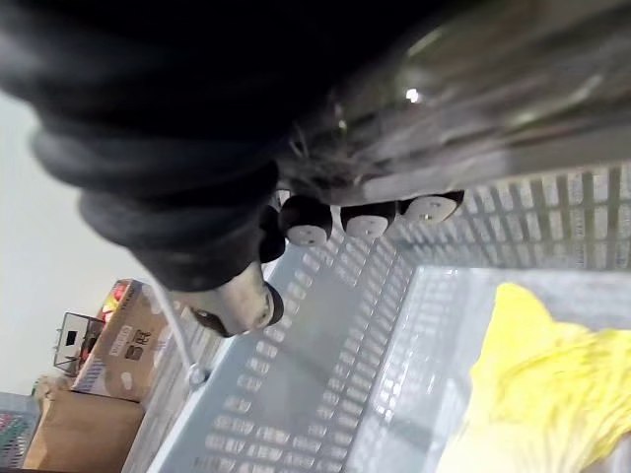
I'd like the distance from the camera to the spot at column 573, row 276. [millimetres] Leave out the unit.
235
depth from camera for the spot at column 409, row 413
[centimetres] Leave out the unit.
26.5
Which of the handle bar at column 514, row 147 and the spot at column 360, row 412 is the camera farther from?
spot at column 360, row 412
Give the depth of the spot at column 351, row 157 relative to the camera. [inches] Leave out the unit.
2.7
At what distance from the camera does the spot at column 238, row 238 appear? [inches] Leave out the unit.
2.6
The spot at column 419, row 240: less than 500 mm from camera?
yes
